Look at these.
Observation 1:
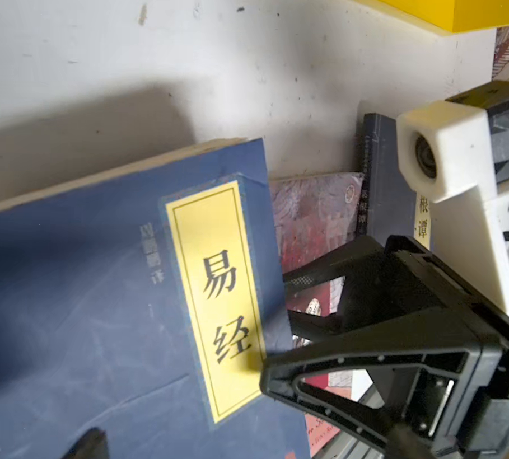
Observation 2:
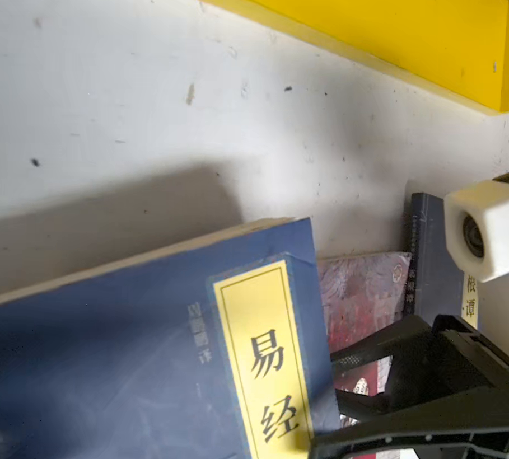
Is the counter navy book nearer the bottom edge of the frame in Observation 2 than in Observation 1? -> Yes.
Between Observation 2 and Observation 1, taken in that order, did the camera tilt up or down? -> Down.
